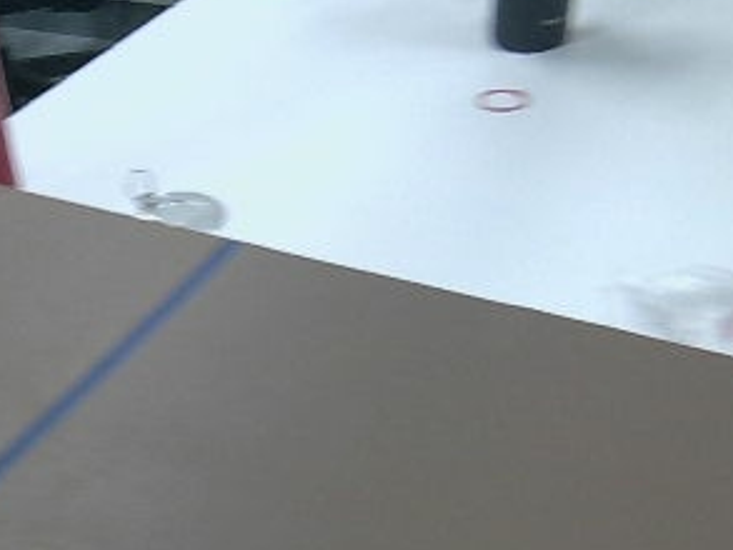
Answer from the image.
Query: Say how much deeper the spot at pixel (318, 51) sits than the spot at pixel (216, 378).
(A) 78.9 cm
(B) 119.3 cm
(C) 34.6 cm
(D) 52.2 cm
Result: D
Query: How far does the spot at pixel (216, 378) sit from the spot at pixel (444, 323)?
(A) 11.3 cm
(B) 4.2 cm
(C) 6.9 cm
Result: A
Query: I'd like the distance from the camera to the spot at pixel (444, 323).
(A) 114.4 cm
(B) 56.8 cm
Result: B
